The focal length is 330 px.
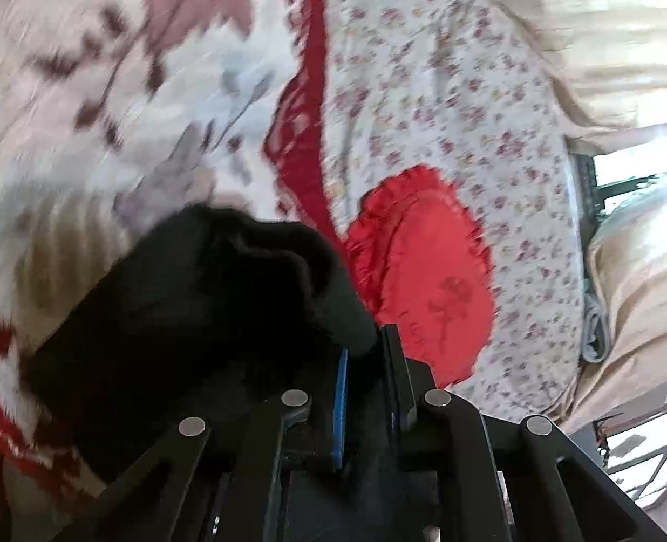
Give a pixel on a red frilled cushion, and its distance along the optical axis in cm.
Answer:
(426, 271), 50.0 cm

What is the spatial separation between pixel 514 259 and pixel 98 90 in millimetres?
788

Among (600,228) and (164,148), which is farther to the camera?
(600,228)

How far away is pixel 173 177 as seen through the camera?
0.217 m

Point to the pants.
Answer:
(194, 302)

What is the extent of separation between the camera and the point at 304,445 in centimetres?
6.9

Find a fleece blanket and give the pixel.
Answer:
(96, 64)

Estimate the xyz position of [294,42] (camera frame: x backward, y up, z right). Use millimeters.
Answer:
(-273, 225, -44)

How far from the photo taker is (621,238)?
2.553 ft

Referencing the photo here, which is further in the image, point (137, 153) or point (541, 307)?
point (541, 307)

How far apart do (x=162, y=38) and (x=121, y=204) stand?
101 millimetres

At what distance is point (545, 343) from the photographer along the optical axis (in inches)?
31.55

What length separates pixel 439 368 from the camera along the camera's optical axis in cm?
55.2

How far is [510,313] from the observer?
751 millimetres

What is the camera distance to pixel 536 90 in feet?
1.822

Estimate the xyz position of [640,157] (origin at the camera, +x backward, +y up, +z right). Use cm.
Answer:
(-77.8, 41.0, 112.9)

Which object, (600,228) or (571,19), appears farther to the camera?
(600,228)

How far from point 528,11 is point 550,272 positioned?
73.7 cm

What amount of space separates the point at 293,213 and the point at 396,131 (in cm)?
30.2

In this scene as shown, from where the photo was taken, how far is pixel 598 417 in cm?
93.3
